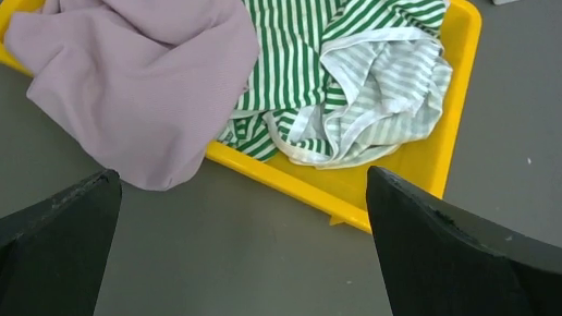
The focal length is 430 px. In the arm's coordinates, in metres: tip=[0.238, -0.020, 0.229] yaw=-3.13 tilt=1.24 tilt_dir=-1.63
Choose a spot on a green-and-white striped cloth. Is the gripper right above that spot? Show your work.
Green-and-white striped cloth: at (350, 79)
Spot straight below the gripper: (188, 238)
Offset right in the picture: about 0.129 m
Offset up in the picture: about 0.131 m
Picture right, in the arm's axes = (cos(yaw), sin(yaw)) = (cos(-3.13), sin(-3.13)) = (-1.000, -0.012)
Picture up, in the arm's axes = (-sin(yaw), cos(yaw)) = (0.012, -1.000)
Move = offset right * picture right + offset up * picture up = 0.129 * (-1.000, -0.012) + 0.131 * (0.012, -1.000) = (-0.127, -0.133) m
New position = tip + move = (0.238, -0.020) + (-0.127, -0.133) = (0.111, -0.153) m
Length of the move = sqrt((-0.127)^2 + (-0.133)^2) = 0.184 m
Lined up (within 0.02 m)? 0.184 >= 0.02, so no
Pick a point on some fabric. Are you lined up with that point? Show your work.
Fabric: at (139, 48)
Spot straight below the gripper: (188, 238)
Offset right in the picture: about -0.049 m
Offset up in the picture: about 0.129 m
Picture right, in the arm's axes = (cos(yaw), sin(yaw)) = (cos(-3.13), sin(-3.13)) = (-1.000, -0.012)
Picture up, in the arm's axes = (-sin(yaw), cos(yaw)) = (0.012, -1.000)
Move = offset right * picture right + offset up * picture up = -0.049 * (-1.000, -0.012) + 0.129 * (0.012, -1.000) = (0.051, -0.128) m
New position = tip + move = (0.238, -0.020) + (0.051, -0.128) = (0.289, -0.148) m
Length of the move = sqrt(0.051^2 + (-0.128)^2) = 0.138 m
Lined up (within 0.02 m)? 0.138 >= 0.02, so no
